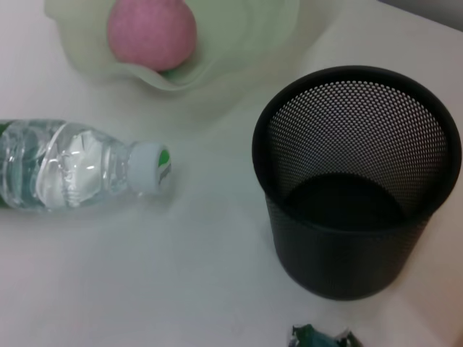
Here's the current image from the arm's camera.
Teleop here, how wide is the bottle cap so I can set the jaws (inches)? Tell me briefly. Answer: The bottle cap is approximately 1.1 inches in width.
I'm wondering how far the bottle cap @ (148, 166) is from the pen holder @ (354, 181). (in inches) Answer in a sentence. Answer: The segment joining the pen holder and the bottle cap has a length of 5.0 inches.
Guess how far the bottle cap is from the lens. (in inches) Answer in a sentence. Answer: The z-distance from the camera to the bottle cap is 10.4 inches.
Tell me the distance between the camera and the pen holder. (in inches) Answer in a sentence. Answer: The pen holder has a depth from the camera of 10.9 inches.
